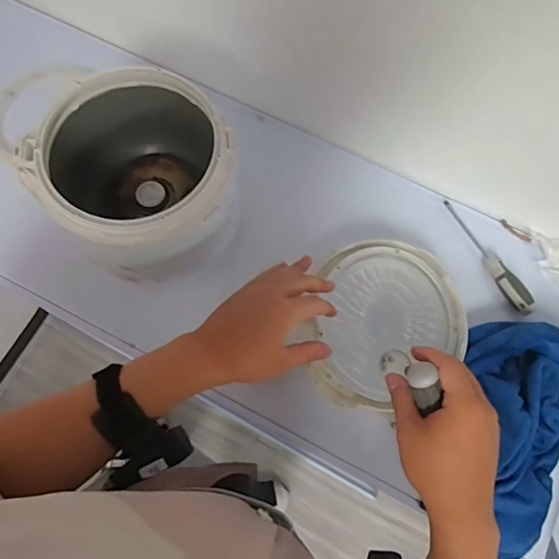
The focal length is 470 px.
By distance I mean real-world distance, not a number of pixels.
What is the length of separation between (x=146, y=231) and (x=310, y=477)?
3.871 feet

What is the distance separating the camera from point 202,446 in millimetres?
1442

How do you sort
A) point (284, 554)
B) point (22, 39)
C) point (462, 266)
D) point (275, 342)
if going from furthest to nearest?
point (22, 39)
point (462, 266)
point (275, 342)
point (284, 554)

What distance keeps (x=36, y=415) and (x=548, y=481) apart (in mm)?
549

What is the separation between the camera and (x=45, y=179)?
455 millimetres

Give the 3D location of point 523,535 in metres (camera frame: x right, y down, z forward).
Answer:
(0.273, 0.286, 0.526)

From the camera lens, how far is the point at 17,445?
1.273 feet

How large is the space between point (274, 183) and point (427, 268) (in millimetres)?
251

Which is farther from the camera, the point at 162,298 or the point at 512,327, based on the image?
the point at 162,298

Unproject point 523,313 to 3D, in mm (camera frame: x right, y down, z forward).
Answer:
(320, 44, 616)

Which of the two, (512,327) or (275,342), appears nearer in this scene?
(275,342)

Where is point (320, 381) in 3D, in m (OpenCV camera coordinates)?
(0.047, 0.117, 0.539)

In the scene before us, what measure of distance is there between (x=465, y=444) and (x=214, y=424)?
1.177m

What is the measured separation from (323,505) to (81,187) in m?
1.196

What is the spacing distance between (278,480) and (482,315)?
100.4 cm

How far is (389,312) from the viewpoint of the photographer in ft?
1.949

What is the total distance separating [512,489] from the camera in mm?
519

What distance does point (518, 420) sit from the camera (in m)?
0.509

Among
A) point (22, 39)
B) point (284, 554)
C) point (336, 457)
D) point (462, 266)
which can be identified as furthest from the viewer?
point (336, 457)

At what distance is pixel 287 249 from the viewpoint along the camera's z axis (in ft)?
2.163

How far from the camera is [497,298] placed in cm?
64.3

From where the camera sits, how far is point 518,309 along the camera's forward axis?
0.620 metres

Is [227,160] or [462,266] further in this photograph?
[462,266]
